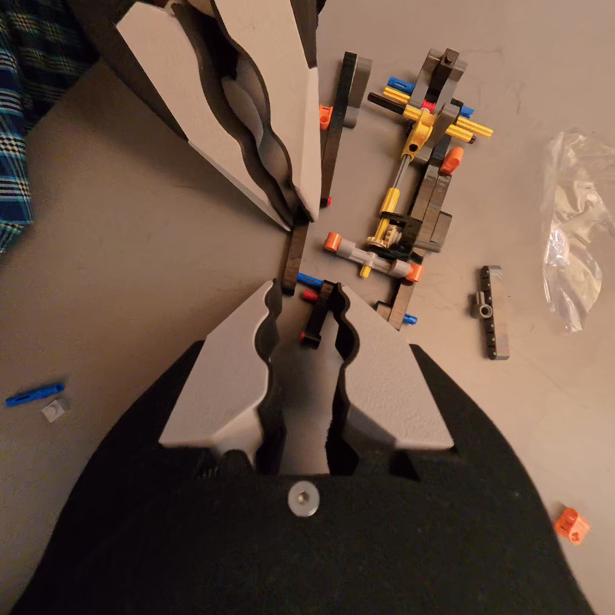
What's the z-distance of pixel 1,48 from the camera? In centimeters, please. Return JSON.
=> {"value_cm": 13.2}
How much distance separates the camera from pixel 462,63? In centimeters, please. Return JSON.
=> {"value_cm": 16.3}
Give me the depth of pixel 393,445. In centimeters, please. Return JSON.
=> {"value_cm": 6.2}
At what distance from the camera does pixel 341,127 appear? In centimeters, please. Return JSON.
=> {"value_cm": 16.6}
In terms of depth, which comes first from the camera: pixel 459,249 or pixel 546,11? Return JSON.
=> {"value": "pixel 459,249"}
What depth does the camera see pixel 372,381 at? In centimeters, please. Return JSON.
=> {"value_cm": 7.8}
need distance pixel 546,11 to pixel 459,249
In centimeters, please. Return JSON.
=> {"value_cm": 19.2}
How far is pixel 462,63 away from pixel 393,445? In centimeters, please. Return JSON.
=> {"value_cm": 21.6}
